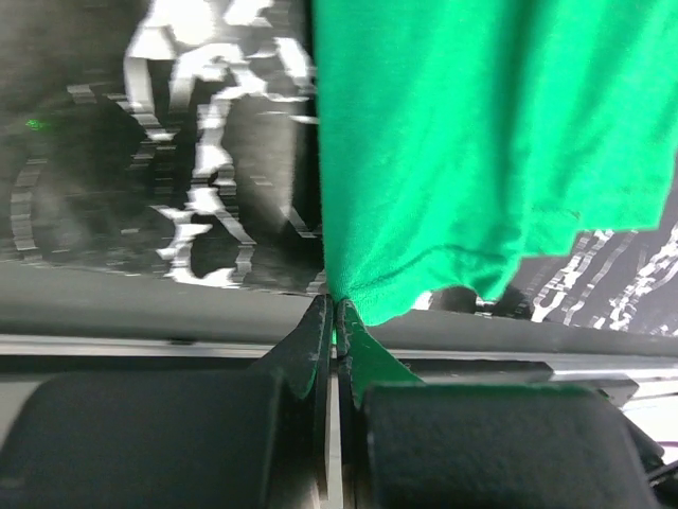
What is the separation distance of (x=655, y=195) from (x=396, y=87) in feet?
0.568

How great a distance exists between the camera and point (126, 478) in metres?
0.030

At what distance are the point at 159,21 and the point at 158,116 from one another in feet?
0.074

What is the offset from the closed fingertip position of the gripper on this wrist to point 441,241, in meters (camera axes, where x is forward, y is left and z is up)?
(0.021, -0.043, 0.026)

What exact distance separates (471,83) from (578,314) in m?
0.209

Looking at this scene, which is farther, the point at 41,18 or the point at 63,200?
the point at 63,200

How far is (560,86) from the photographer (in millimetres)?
161

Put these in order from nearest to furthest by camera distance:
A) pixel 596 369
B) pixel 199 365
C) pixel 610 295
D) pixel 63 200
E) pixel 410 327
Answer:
pixel 63 200
pixel 199 365
pixel 410 327
pixel 610 295
pixel 596 369

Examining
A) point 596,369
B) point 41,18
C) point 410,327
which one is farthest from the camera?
point 596,369

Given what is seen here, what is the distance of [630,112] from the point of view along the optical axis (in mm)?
182

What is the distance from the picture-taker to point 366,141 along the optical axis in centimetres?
13.2

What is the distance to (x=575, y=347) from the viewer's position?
13.81 inches

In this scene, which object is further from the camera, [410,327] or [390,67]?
[410,327]

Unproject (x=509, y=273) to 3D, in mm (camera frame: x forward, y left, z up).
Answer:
(190, -77, -7)

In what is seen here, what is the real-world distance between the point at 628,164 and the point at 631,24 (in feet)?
0.222

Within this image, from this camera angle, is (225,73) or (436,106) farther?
(436,106)

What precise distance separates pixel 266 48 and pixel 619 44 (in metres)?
0.140

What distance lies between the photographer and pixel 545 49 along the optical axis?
0.144m

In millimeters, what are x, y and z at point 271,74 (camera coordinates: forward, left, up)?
(117, 20, 52)

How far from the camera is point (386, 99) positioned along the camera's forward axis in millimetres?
129

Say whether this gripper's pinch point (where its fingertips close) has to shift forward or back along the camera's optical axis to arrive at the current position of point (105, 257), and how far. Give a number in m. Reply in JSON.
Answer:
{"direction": "back", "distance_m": 0.026}

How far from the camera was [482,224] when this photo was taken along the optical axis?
176mm

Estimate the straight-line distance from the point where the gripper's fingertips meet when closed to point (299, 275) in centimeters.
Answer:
2.1

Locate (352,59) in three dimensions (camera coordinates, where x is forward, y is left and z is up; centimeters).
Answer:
(12.0, -0.3, 5.8)

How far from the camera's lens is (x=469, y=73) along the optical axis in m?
0.142

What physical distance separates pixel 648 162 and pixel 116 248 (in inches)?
9.40

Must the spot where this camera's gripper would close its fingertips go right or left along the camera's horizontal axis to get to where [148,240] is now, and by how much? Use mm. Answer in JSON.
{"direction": "left", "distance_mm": 57}
